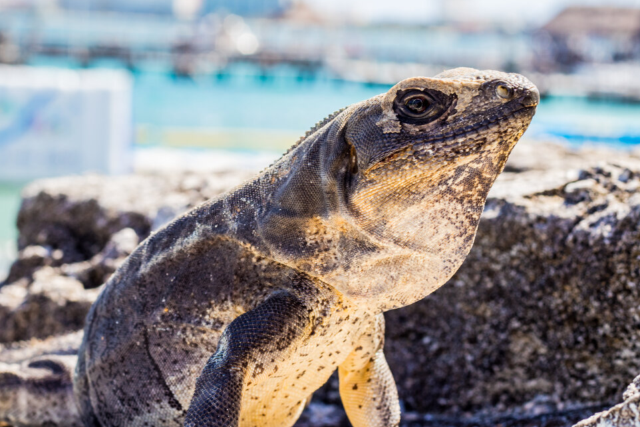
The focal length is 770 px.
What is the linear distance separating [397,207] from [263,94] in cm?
3486

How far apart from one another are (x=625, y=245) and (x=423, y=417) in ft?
4.52

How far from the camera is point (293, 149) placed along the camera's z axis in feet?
8.73

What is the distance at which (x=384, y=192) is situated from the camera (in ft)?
7.33

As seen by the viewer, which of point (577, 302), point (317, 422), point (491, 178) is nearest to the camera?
point (491, 178)

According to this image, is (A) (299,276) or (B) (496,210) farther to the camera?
(B) (496,210)

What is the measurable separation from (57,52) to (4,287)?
144 ft

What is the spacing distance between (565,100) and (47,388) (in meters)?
33.9

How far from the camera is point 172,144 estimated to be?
1933 cm

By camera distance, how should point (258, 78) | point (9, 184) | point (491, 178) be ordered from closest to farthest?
1. point (491, 178)
2. point (9, 184)
3. point (258, 78)

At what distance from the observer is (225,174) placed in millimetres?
6037

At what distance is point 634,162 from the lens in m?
4.08

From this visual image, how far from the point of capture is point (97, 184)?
20.5 ft

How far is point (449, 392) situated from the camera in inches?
153

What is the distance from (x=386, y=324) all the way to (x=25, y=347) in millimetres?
1869

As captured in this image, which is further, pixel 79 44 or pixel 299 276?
pixel 79 44

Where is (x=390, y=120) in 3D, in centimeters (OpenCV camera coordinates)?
(21, -27, 225)

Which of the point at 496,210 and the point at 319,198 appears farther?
the point at 496,210

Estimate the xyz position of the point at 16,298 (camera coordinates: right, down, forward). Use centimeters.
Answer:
(-197, 55, 506)

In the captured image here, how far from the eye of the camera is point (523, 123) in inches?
86.0

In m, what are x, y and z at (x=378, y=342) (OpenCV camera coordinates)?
(0.23, 0.50, 2.98)

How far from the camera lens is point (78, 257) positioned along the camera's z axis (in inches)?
225

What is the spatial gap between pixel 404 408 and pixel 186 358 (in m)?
1.68
